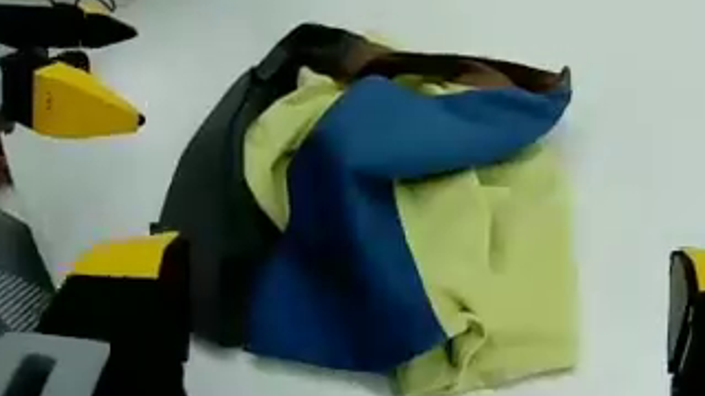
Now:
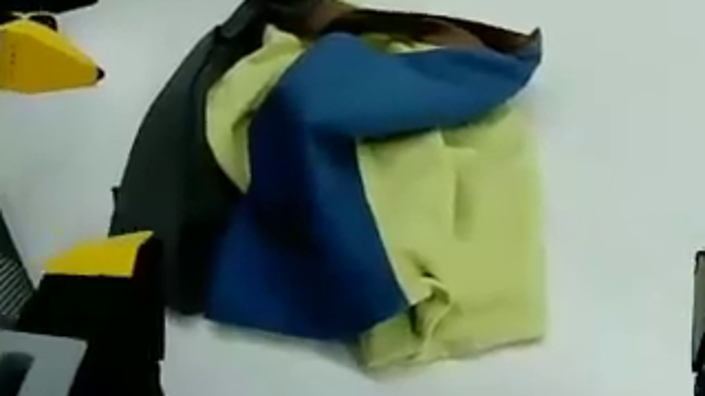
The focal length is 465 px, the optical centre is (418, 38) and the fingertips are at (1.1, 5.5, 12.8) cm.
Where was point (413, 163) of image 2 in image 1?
[449, 203]
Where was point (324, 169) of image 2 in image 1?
[363, 209]
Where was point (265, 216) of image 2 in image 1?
[305, 255]
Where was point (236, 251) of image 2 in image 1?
[276, 288]
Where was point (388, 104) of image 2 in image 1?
[424, 145]
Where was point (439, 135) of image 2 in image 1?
[474, 174]
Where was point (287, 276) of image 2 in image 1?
[327, 312]
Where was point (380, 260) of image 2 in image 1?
[418, 297]
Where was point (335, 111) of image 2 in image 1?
[373, 152]
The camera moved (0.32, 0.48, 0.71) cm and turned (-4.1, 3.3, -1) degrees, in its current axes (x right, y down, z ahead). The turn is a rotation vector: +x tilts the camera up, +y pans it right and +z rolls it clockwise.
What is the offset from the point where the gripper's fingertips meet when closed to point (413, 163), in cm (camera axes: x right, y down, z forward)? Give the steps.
Same point in image 1: (449, 203)
Lens distortion: small
Corrected for the turn = (449, 203) rotated by (4.1, -3.3, 1) degrees = (419, 166)
Disparity in x = 419 - 413 = 6 px, too small to triangulate
Depth by eye: about 18.9 cm
Right of the camera = (x - centre x) * depth / focal length = (413 - 418) * 18.9 / 465 = -0.2 cm
Down from the camera = (y - centre y) * depth / focal length = (163 - 38) * 18.9 / 465 = 5.1 cm
Offset = (right, down, depth) - fingertips = (-0.2, 5.1, 18.9) - (1.1, 5.5, 12.8) = (-1.3, -0.4, 6.1) cm
Between the fingers? no
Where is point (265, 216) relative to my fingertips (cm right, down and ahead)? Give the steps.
Same point in image 1: (305, 255)
Lens distortion: too large to triangulate
Depth by eye: about 18.9 cm
Right of the camera: about -6.8 cm
Down from the camera: about 8.0 cm
Offset = (right, down, depth) - fingertips = (-6.8, 8.0, 18.9) - (1.1, 5.5, 12.8) = (-7.9, 2.5, 6.1) cm
Between the fingers? no
